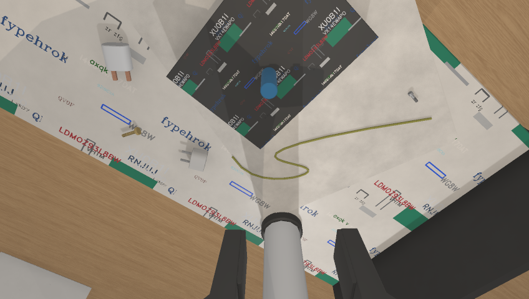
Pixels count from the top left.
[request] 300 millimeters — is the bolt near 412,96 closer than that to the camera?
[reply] nope
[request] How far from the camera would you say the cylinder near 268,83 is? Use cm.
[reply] 37.0 centimeters
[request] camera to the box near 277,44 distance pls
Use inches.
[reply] 16.1 inches
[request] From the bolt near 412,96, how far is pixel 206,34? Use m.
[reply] 0.346 meters
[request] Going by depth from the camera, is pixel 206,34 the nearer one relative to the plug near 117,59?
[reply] yep
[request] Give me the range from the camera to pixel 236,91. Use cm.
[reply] 44.4 centimeters
